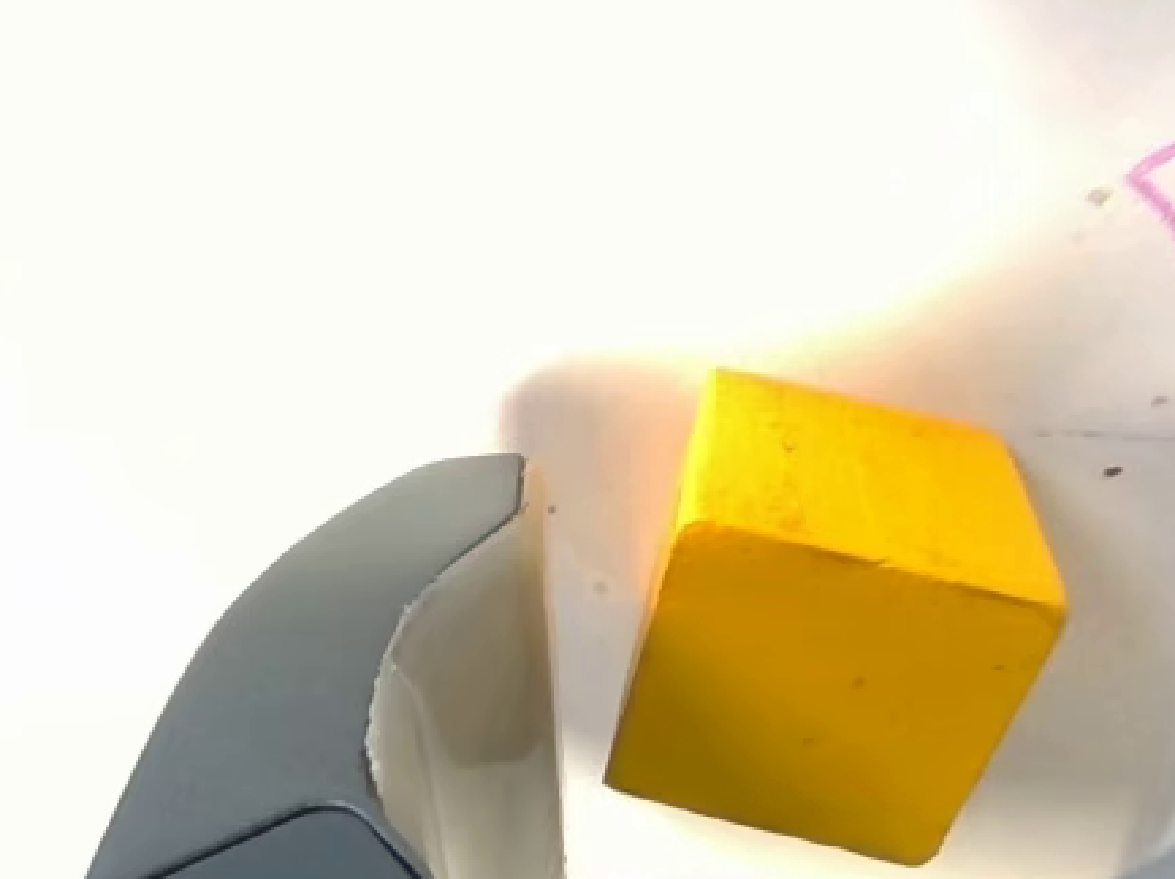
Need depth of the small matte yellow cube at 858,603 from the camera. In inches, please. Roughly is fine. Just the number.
4
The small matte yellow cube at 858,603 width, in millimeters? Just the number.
39
